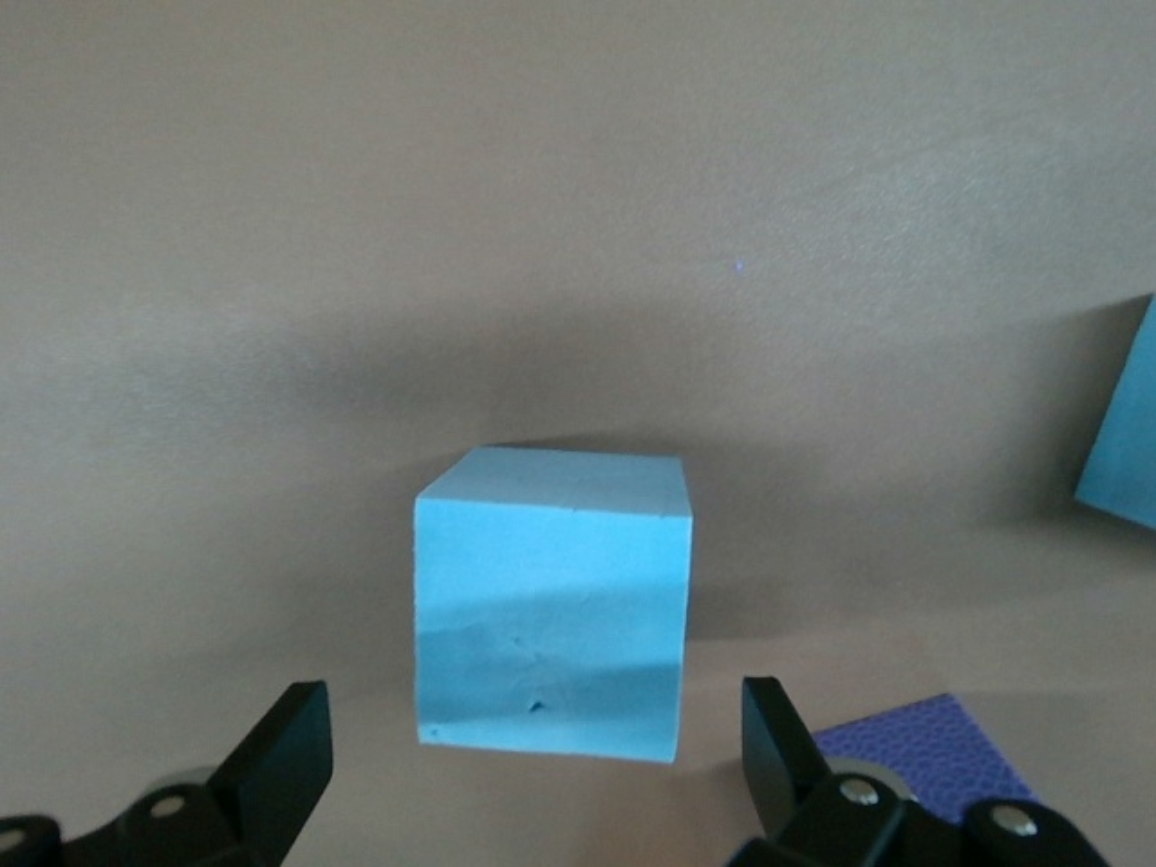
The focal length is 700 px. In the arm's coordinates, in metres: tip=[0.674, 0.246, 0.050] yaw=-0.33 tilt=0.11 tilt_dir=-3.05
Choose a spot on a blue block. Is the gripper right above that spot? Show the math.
Blue block: pixel (553, 605)
Going straight down, the gripper lands at: (536, 690)
Offset right in the image: about 0.007 m
Offset up in the image: about 0.028 m
Image right, in the arm's axes = (cos(yaw), sin(yaw)) = (cos(-0.33), sin(-0.33)) = (0.946, -0.324)
Image up, in the arm's axes = (-sin(yaw), cos(yaw)) = (0.324, 0.946)
Move = offset right * image right + offset up * image up = 0.007 * (0.946, -0.324) + 0.028 * (0.324, 0.946) = (0.016, 0.024) m
Target = tip + move = (0.674, 0.246) + (0.016, 0.024) = (0.690, 0.270) m
Distance to move = sqrt(0.016^2 + 0.024^2) = 0.029 m
Lined up (within 0.02 m)? 0.029 >= 0.02, so no
